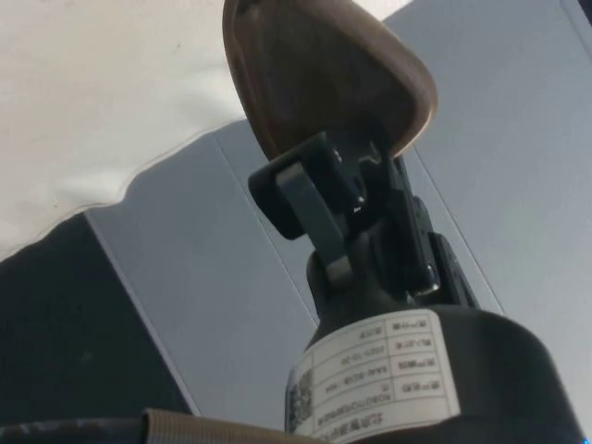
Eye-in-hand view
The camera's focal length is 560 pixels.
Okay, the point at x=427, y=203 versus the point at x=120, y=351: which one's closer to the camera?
point at x=427, y=203

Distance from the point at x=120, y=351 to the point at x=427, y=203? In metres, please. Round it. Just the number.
0.8

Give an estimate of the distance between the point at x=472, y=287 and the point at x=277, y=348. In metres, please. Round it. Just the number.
0.5

